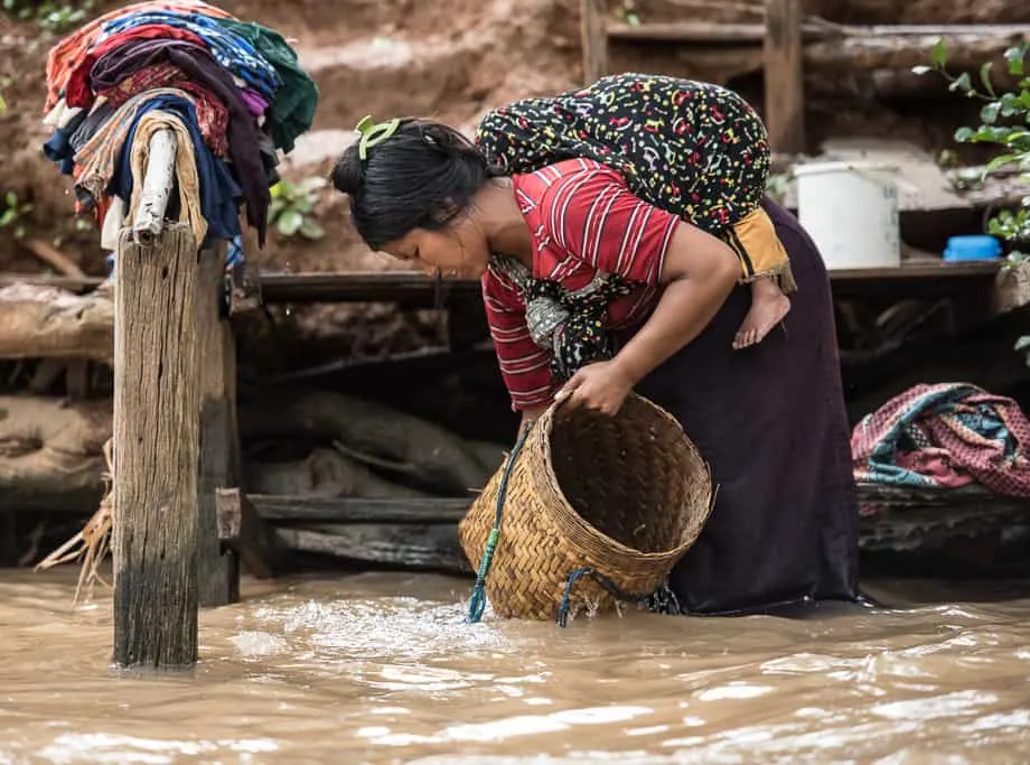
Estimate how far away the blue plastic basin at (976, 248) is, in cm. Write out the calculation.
Endpoints: (943, 252), (1002, 249)
Physical size ~ 23.7 cm
Size in the image = sqrt((1002 - 943)**2 + (252 - 249)**2) = 59 px
Focal length ~ 2720 px
Distance from the camera = focal length * physical size / size in the image = 2720 * 23.7 / 59 = 1092.6 cm
